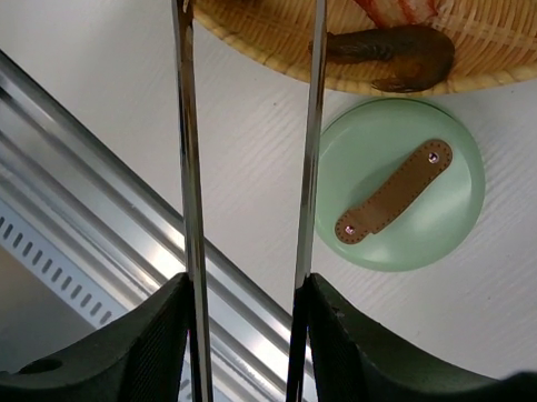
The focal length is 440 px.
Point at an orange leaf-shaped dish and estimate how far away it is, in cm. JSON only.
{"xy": [503, 4], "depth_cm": 20.8}
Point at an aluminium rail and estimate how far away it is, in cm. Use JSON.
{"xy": [69, 171], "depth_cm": 33.4}
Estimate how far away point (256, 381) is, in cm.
35.3
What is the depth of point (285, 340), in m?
0.335
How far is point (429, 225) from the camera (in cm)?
25.7
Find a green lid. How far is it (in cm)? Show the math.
Position in the image: (400, 184)
Edges: (318, 182), (484, 188)
Apparent span = sqrt((484 - 318)^2 + (188 - 182)^2) = 166 px
True span: about 9.5 cm
Distance from the camera = focal length * true span / apparent span = 440 * 9.5 / 166 = 25.2 cm
